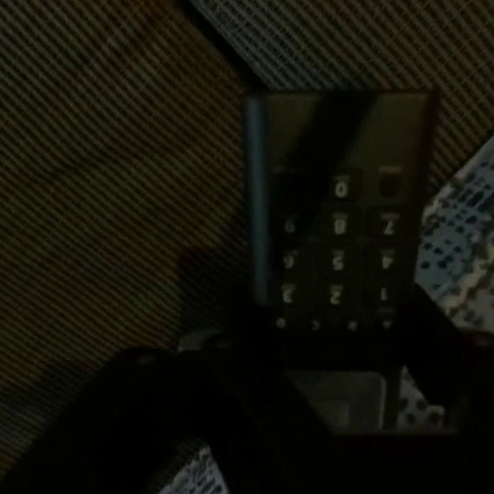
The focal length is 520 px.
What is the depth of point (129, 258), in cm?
32.5
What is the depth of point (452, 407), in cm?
12.5
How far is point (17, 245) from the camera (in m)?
0.320
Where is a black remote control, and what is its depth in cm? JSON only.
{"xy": [338, 145], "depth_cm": 12.8}
